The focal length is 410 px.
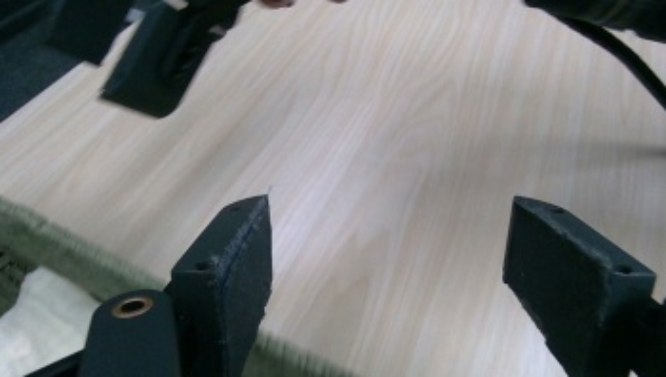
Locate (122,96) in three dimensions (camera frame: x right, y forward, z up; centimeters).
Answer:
(-6.8, 13.8, 3.0)

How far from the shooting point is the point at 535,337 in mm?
269

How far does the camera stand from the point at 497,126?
1.266ft

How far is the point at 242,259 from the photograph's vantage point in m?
0.079

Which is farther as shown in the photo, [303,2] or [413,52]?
[303,2]

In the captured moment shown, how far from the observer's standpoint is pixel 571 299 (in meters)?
0.075

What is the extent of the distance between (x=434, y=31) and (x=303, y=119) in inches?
8.08

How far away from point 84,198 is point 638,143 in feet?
1.608

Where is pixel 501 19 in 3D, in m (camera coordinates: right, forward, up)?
(0.204, 0.494, 0.204)

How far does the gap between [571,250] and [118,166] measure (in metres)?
0.367

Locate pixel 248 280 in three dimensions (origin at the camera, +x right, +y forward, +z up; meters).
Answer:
(-0.017, 0.083, -0.018)

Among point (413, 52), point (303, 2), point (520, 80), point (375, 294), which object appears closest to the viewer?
point (375, 294)

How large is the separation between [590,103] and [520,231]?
0.392 meters

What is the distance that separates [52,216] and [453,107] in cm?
36.0

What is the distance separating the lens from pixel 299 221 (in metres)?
0.327

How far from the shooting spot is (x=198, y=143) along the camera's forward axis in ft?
1.237

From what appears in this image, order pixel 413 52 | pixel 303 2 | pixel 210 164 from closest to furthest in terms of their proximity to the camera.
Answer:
pixel 210 164, pixel 413 52, pixel 303 2

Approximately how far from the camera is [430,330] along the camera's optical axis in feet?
0.900

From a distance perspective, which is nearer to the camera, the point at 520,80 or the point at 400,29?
the point at 520,80

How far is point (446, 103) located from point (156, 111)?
0.317 metres

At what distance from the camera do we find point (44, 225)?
7.28 inches

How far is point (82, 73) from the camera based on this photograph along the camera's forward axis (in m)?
0.436

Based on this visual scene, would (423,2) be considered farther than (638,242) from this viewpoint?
Yes
